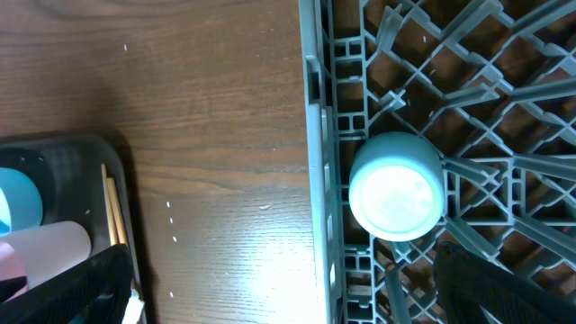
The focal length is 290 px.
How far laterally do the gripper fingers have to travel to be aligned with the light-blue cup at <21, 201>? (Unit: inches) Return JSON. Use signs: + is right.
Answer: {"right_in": -12.5}
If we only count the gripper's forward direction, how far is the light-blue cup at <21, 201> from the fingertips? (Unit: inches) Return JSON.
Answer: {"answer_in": 8.6}
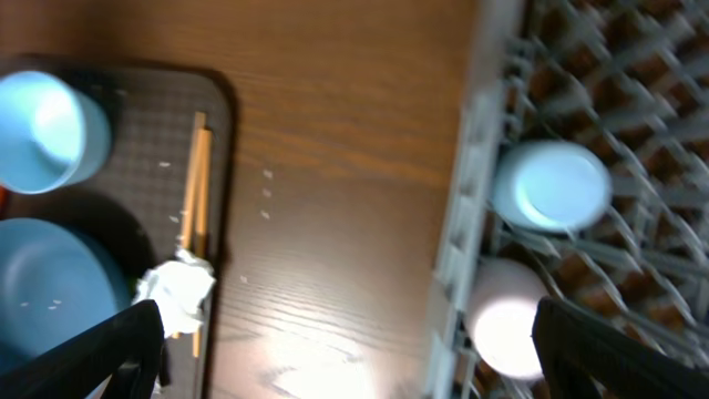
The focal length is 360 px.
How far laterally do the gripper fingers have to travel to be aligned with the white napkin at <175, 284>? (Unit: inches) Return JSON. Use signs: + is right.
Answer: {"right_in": -7.0}
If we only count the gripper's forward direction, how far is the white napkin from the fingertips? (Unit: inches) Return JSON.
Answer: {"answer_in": 8.5}
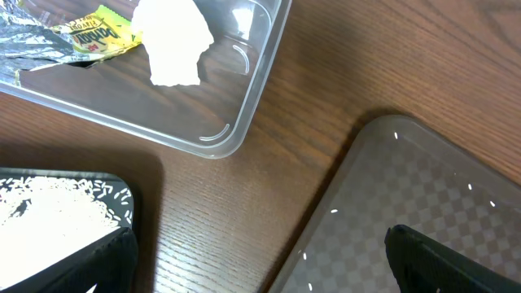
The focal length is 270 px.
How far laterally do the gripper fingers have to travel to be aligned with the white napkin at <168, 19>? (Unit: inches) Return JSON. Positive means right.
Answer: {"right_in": -3.1}
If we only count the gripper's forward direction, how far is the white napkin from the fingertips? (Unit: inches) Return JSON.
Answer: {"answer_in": 6.8}
